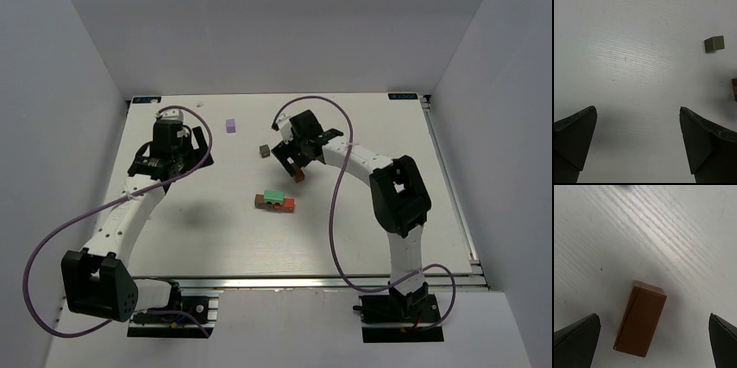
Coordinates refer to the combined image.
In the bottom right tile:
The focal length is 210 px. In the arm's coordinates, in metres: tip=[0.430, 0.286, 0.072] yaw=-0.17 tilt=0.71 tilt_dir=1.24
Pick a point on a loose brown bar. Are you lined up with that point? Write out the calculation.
Loose brown bar: pixel (640, 319)
Going straight down, the gripper lands at: (651, 311)
Error right in the image ≈ -0.009 m
Error up in the image ≈ -0.007 m
Image right, in the arm's axes = (cos(yaw), sin(yaw)) = (cos(-0.17), sin(-0.17)) = (0.986, -0.169)
Image up, in the arm's axes = (-sin(yaw), cos(yaw)) = (0.169, 0.986)
Move = error right × image right + error up × image up = -0.009 × (0.986, -0.169) + (-0.007) × (0.169, 0.986) = (-0.010, -0.005) m
Target = tip + move = (0.430, 0.286) + (-0.010, -0.005) = (0.420, 0.281) m
Distance to move = √((-0.010)² + (-0.005)²) = 0.011 m
Lined up (within 0.02 m)? 0.011 < 0.02, so yes
